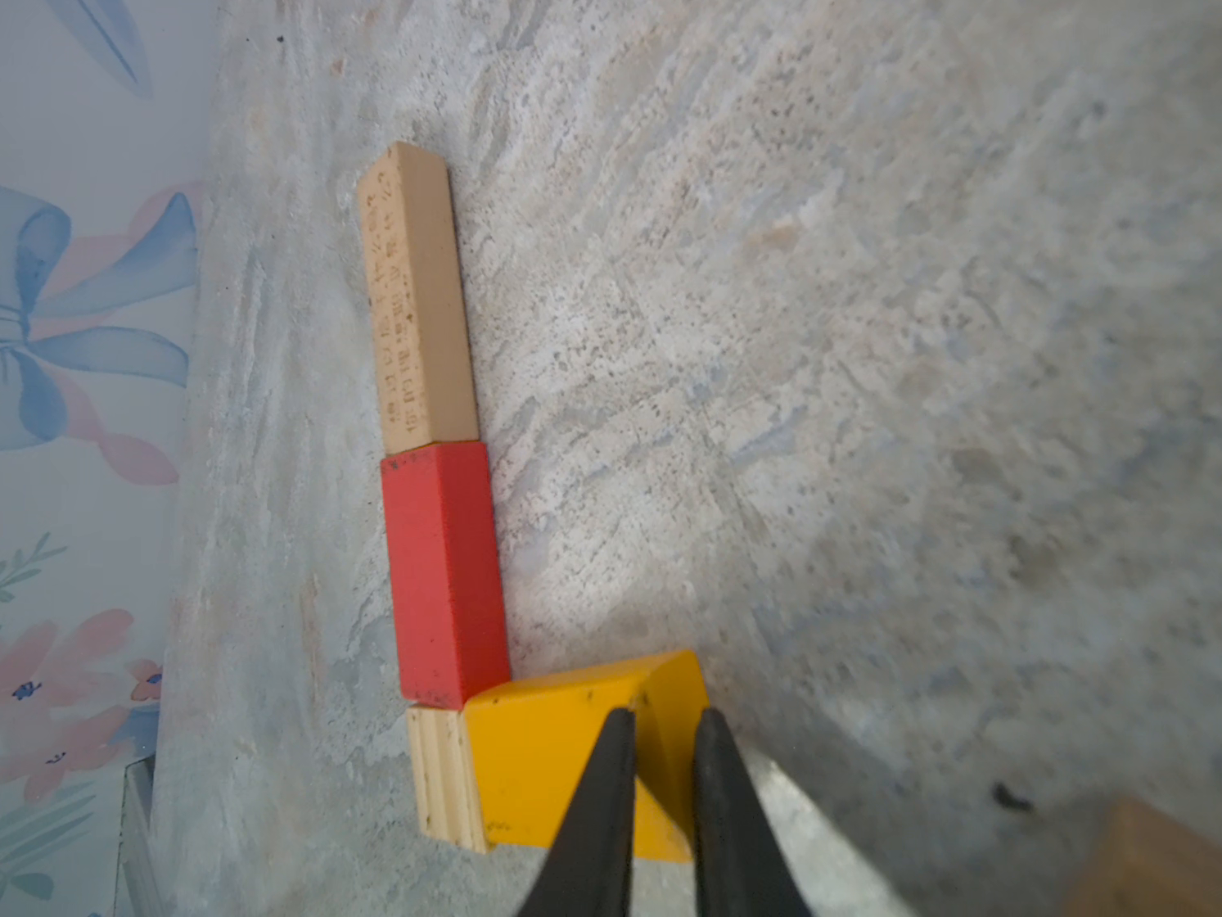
Prompt: Need the short natural wood block at (403, 191)'s length.
Response: 7 centimetres.

Prompt: Is the breadth of the red block at (446, 584) smaller than 1.4 centimetres? True or false?
Response: False.

Prompt: The short natural wood block at (403, 191) or the yellow block at (534, 720), which one's closer?
Response: The yellow block.

